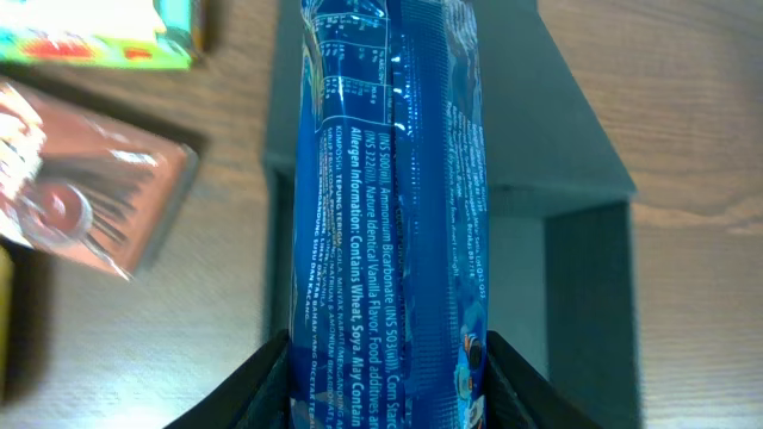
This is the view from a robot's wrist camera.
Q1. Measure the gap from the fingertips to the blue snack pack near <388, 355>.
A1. Roughly 0.025 m

